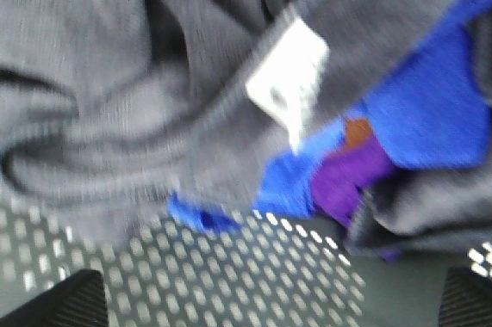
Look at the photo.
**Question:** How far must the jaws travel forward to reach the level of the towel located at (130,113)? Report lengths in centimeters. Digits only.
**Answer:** 7.0

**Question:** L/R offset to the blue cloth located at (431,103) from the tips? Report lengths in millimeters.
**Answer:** right 64

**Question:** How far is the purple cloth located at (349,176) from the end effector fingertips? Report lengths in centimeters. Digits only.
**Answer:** 14.4

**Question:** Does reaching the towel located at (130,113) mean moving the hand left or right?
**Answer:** left

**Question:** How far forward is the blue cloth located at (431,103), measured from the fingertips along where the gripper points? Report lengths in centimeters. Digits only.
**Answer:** 7.1

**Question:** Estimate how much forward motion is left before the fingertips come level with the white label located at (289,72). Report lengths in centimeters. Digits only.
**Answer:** 1.6

